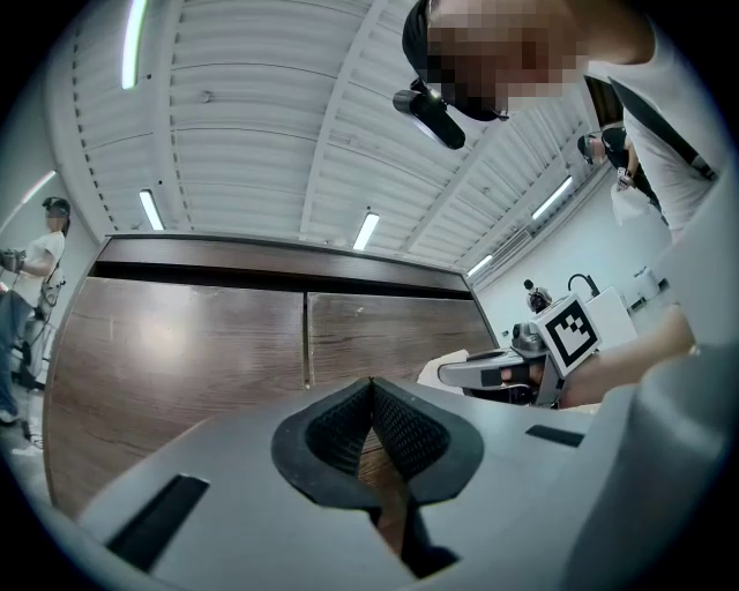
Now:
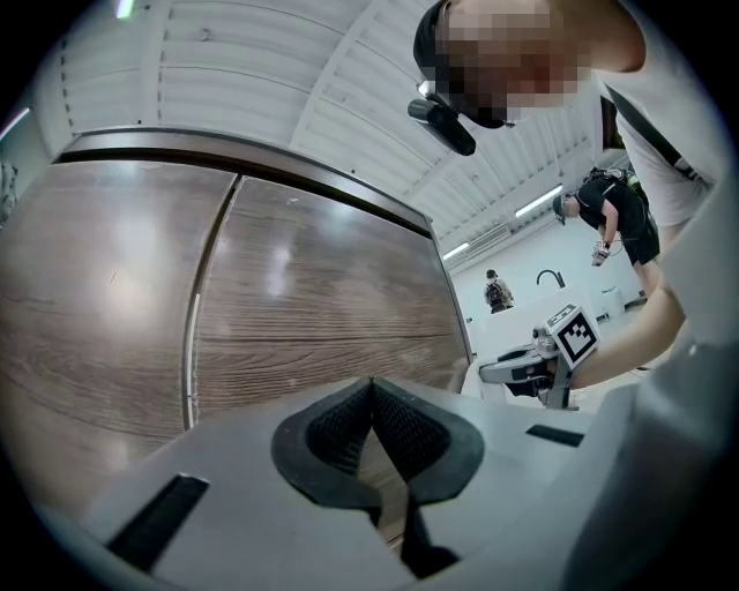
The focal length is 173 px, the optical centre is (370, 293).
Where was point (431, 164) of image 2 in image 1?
[441, 186]
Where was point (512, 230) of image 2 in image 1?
[532, 232]
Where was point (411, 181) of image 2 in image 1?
[425, 207]
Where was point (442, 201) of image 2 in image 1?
[458, 219]
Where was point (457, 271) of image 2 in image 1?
[484, 285]
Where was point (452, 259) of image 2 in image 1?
[477, 273]
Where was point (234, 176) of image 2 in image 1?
[303, 296]
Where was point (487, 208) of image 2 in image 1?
[504, 216]
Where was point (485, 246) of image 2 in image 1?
[508, 255]
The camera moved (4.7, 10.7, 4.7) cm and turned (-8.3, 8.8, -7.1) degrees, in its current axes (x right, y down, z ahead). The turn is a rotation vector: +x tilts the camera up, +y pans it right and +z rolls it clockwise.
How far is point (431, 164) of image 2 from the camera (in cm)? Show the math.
In image 1: (441, 186)
Lens distortion: too large to triangulate
Depth by eye ≈ 229.6 cm
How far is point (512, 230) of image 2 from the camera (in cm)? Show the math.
In image 1: (532, 232)
Lens distortion: too large to triangulate
Depth by eye ≈ 403.2 cm
